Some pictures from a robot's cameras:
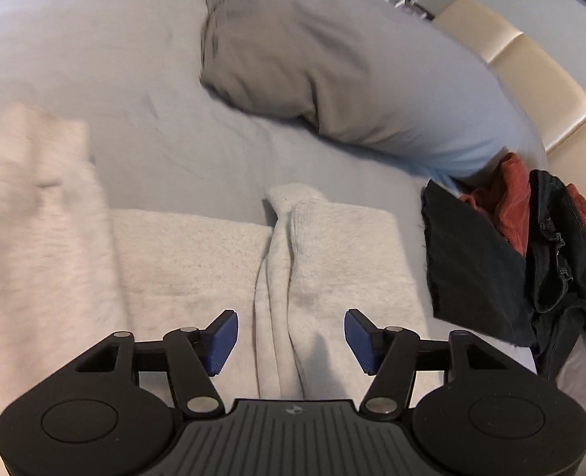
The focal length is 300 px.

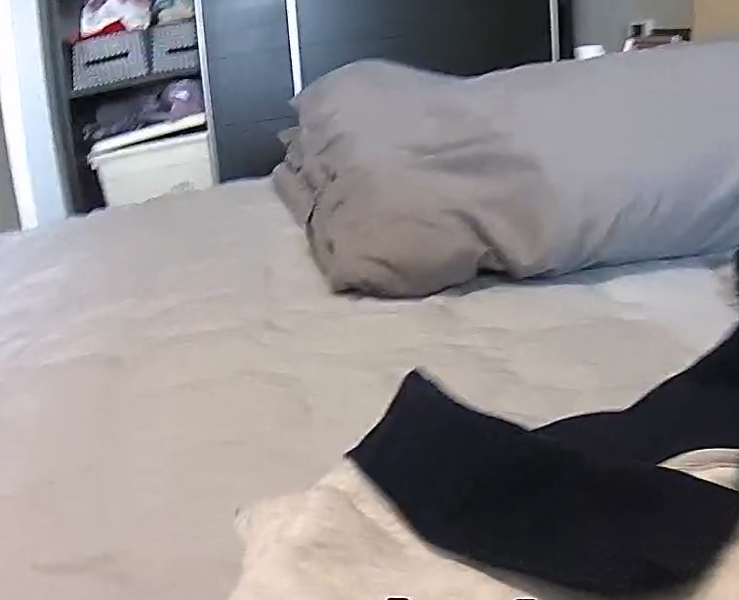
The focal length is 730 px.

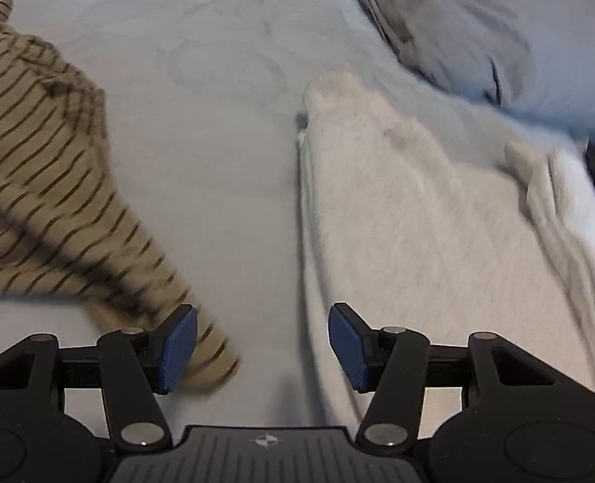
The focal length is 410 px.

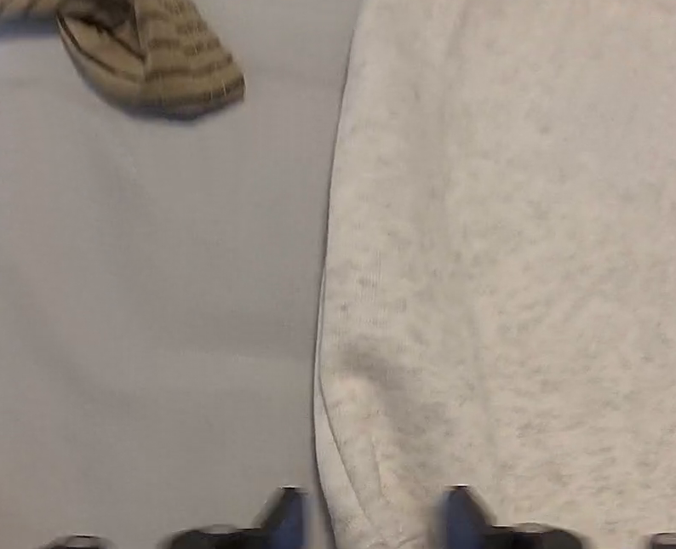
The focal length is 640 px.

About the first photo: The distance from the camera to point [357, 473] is 41 millimeters.
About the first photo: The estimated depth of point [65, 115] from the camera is 200 millimeters.
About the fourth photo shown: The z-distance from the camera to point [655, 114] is 263 millimeters.
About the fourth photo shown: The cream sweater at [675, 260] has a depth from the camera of 225 millimeters.
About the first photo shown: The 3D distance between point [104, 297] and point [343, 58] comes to 391 millimeters.
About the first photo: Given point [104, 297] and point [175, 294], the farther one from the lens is point [175, 294].
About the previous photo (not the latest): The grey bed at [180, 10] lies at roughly 450 millimeters from the camera.
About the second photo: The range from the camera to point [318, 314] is 601 millimeters.
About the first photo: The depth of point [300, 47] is 340 millimeters.
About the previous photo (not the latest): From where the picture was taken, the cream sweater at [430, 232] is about 286 millimeters away.
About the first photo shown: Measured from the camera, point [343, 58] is 357 millimeters away.
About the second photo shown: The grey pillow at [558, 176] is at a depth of 631 millimeters.
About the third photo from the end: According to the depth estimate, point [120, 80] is 2392 millimeters from the camera.
